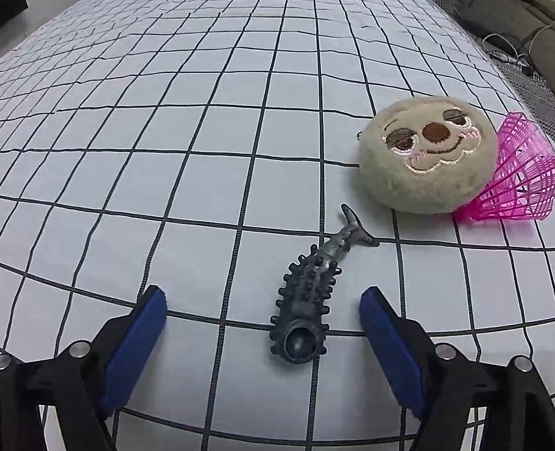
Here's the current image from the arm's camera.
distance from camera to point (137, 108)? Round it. 19 cm
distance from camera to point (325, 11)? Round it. 31 cm
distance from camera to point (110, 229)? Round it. 14 cm
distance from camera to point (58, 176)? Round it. 16 cm
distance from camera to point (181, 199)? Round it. 15 cm
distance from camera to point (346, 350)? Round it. 11 cm
